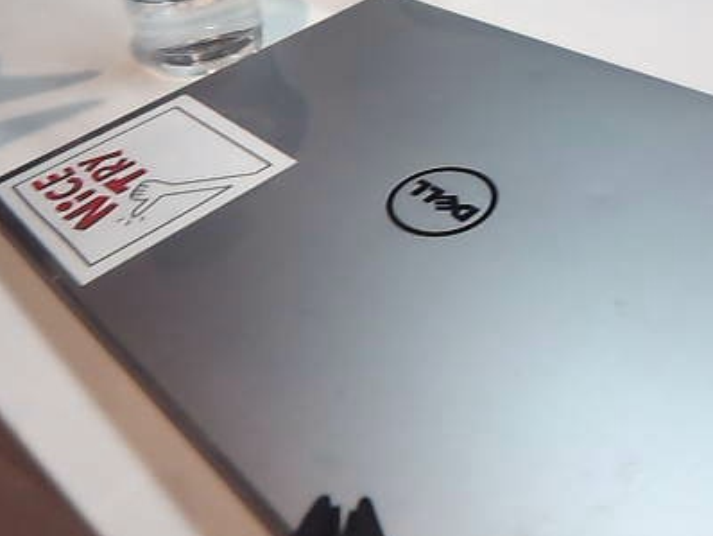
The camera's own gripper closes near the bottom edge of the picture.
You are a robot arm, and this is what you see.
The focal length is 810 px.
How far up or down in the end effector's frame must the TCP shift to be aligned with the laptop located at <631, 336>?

Down: 69 mm

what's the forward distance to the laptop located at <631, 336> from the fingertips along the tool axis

120 mm

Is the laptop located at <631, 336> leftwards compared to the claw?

No

